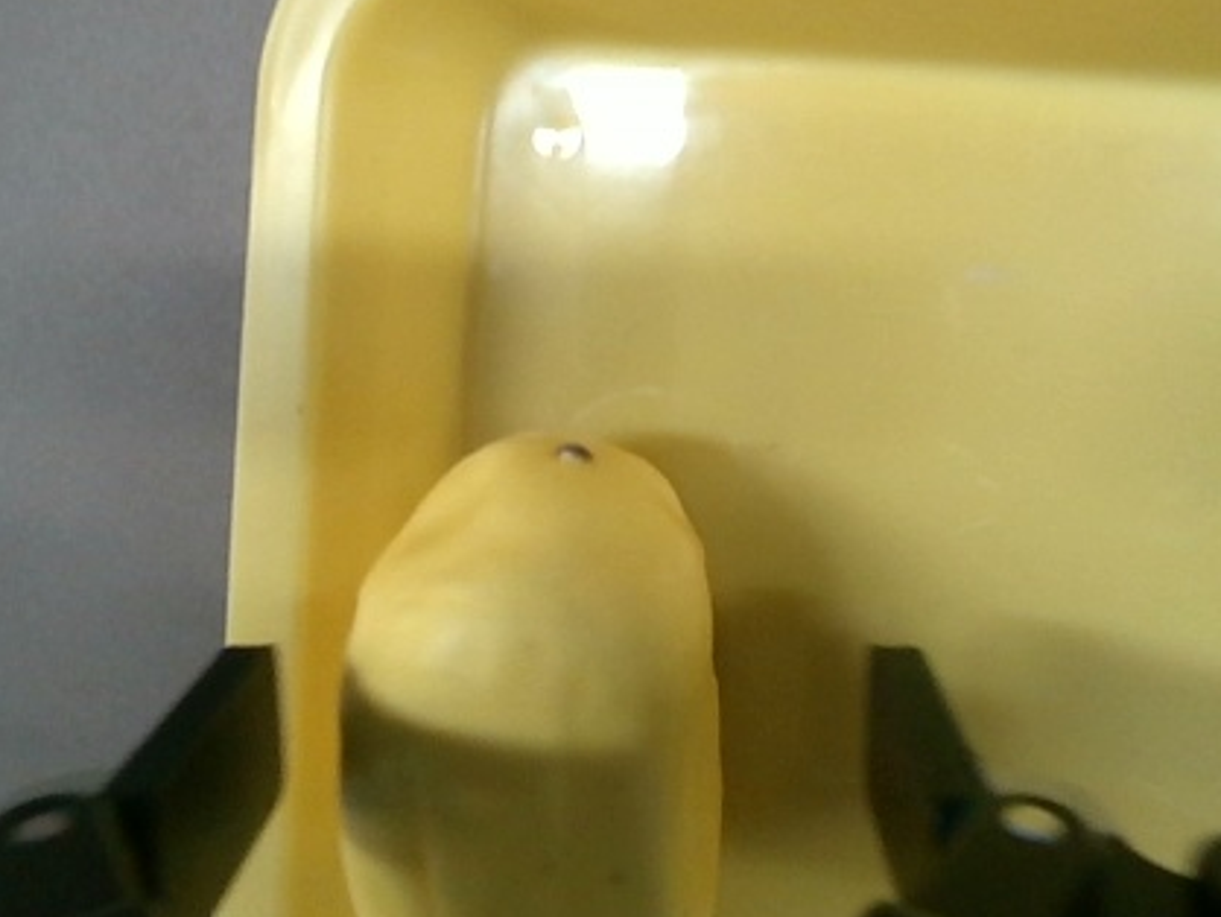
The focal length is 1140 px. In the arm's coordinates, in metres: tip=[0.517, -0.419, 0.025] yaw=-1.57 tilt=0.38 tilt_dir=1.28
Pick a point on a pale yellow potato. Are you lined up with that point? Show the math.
Pale yellow potato: pixel (536, 731)
Where the gripper would land: (574, 732)
Error right in the picture: about -0.001 m
Error up in the picture: about 0.003 m
Picture right, in the arm's axes = (cos(yaw), sin(yaw)) = (cos(-1.57), sin(-1.57)) = (0.001, -1.000)
Picture up, in the arm's axes = (-sin(yaw), cos(yaw)) = (1.000, 0.001)
Move = error right * picture right + error up * picture up = -0.001 * (0.001, -1.000) + 0.003 * (1.000, 0.001) = (0.003, 0.001) m
Target = tip + move = (0.517, -0.419) + (0.003, 0.001) = (0.520, -0.418) m
Distance to move = sqrt(0.003^2 + 0.001^2) = 0.003 m
Lined up (within 0.02 m)? 0.003 < 0.02, so yes
